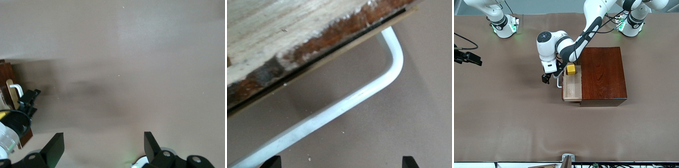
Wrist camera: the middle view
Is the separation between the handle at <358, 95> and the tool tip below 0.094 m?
Yes
